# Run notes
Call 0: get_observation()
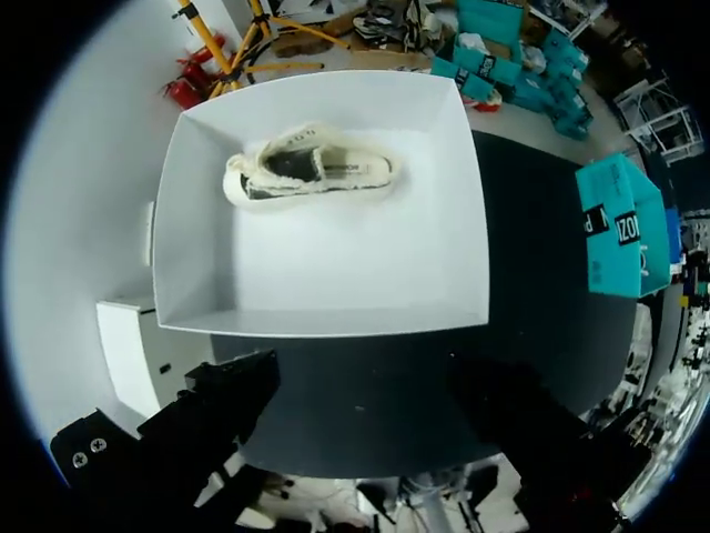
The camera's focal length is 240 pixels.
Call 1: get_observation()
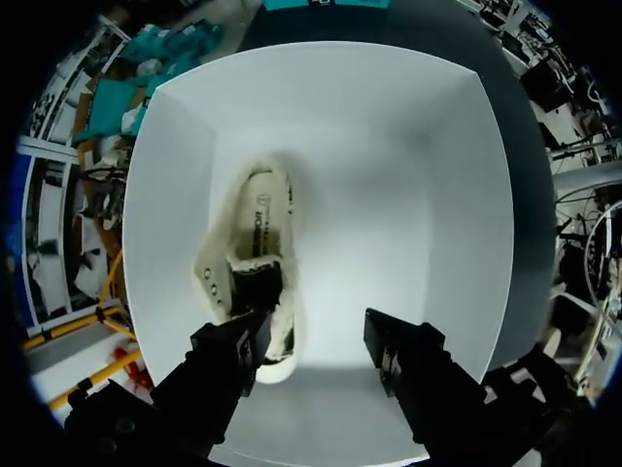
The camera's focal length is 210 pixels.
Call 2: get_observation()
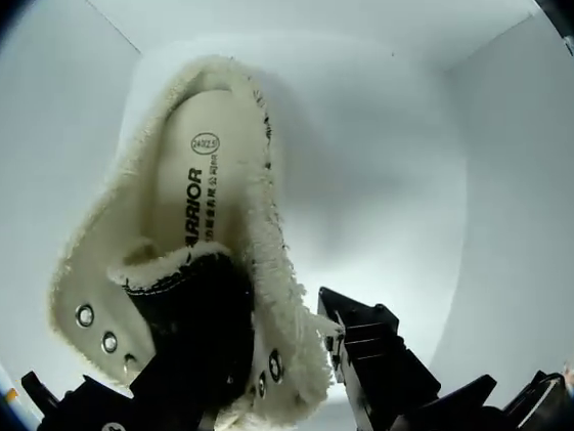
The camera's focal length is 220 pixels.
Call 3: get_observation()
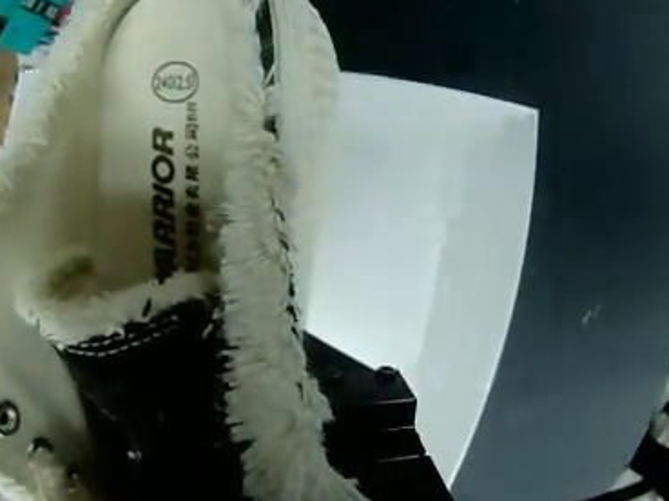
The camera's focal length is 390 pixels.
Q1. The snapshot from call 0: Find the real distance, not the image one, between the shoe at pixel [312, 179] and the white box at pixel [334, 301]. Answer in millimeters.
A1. A string stretched from the shoe at pixel [312, 179] to the white box at pixel [334, 301] would measure 177 mm.

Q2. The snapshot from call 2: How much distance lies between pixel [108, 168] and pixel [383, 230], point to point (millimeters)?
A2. From pixel [108, 168] to pixel [383, 230] it is 206 mm.

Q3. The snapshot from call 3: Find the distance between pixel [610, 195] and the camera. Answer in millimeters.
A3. The camera sees pixel [610, 195] at a depth of 304 mm.

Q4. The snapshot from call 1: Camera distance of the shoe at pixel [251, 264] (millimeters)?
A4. The shoe at pixel [251, 264] appears at a camera distance of 161 mm.

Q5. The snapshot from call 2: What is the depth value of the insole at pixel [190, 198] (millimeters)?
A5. The camera sees the insole at pixel [190, 198] at a depth of 106 mm.

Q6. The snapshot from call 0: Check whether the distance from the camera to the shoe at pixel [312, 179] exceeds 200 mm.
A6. yes

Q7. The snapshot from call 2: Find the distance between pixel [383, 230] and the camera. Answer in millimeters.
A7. Pixel [383, 230] appears at a camera distance of 137 mm.

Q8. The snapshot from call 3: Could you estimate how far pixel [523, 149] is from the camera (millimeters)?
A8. Looking through the camera, pixel [523, 149] is about 165 mm away.

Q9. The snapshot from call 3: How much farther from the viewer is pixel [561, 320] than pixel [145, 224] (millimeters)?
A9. Relative to pixel [145, 224], pixel [561, 320] is further back by 213 mm.

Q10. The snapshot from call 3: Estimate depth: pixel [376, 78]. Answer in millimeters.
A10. Pixel [376, 78] is at a depth of 160 mm.

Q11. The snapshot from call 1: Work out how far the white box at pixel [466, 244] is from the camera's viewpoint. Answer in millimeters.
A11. Along the camera's viewing axis, the white box at pixel [466, 244] is 151 mm out.

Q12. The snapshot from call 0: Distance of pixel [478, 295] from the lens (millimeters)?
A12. Pixel [478, 295] is at a depth of 225 mm.

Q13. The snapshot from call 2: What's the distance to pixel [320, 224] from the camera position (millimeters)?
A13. The camera is separated from pixel [320, 224] by 136 mm.

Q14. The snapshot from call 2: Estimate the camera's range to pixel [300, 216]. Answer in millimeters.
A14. The camera sees pixel [300, 216] at a depth of 135 mm.

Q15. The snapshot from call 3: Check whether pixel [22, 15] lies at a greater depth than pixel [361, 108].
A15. yes

